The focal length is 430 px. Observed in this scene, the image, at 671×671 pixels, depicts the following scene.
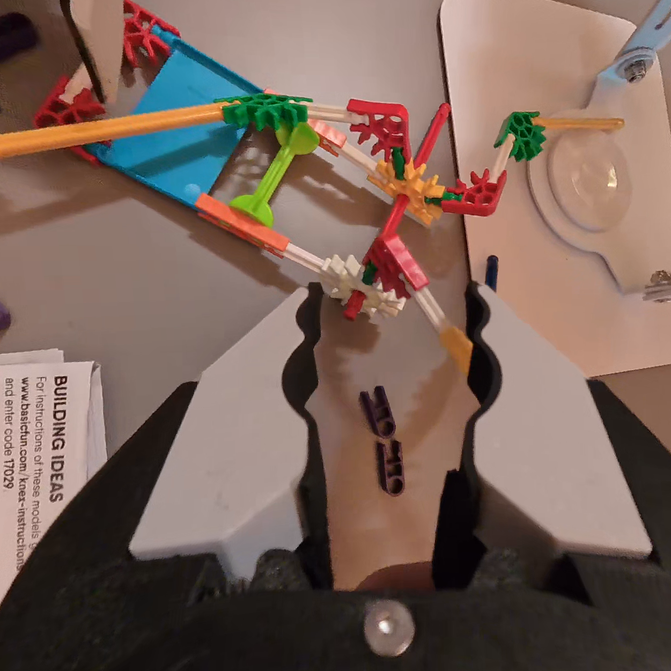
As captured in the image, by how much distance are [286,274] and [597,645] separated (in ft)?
0.557

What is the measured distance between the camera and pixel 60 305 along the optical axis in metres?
0.175

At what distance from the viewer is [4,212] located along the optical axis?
173 millimetres

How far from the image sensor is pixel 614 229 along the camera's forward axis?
0.774 feet

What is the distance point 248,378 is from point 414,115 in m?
0.182

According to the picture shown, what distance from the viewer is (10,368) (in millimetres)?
154

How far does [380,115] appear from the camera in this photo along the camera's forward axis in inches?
6.78

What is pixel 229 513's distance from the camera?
2.71 inches

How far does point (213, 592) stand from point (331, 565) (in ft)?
0.464

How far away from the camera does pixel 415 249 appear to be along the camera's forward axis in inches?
8.30

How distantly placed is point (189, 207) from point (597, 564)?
0.183m

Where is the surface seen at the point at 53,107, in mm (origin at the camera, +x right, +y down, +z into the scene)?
(-101, -85, 175)

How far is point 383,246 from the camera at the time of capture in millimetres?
144

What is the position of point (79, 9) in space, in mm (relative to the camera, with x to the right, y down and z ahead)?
(-70, -92, 131)

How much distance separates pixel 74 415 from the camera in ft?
0.506

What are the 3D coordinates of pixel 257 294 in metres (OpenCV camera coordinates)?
(-0.031, -0.018, 0.192)
